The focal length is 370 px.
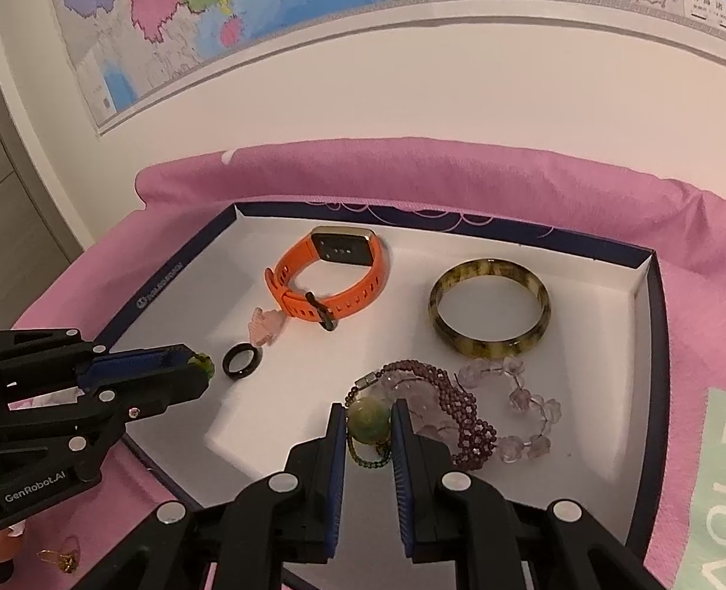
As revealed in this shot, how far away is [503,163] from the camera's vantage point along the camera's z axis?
0.225m

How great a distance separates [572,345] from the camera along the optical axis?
0.488 ft

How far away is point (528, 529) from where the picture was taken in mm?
62

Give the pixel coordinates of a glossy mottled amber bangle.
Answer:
(490, 314)

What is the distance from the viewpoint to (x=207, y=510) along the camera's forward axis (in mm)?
68

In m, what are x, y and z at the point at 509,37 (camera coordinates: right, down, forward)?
(0.092, -0.168, 0.176)

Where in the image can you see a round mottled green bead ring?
[370, 421]

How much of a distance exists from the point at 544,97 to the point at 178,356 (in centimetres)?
26.3

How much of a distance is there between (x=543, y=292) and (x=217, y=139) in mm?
396

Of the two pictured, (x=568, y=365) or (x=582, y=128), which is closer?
(x=568, y=365)

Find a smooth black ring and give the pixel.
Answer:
(242, 360)

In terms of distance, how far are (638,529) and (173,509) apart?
130 mm

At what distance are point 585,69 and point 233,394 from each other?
11.12 inches

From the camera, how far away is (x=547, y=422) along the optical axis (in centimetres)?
12.0

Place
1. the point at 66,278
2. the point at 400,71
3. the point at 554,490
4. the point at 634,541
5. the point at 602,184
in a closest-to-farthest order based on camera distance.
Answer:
1. the point at 634,541
2. the point at 554,490
3. the point at 602,184
4. the point at 400,71
5. the point at 66,278

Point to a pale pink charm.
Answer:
(266, 328)

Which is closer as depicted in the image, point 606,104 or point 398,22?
point 606,104

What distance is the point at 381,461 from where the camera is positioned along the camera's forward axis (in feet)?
0.405

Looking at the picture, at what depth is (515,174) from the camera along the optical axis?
0.222m

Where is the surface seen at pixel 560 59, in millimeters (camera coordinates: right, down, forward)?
(122, -151, 168)

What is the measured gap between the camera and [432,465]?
8.5 centimetres
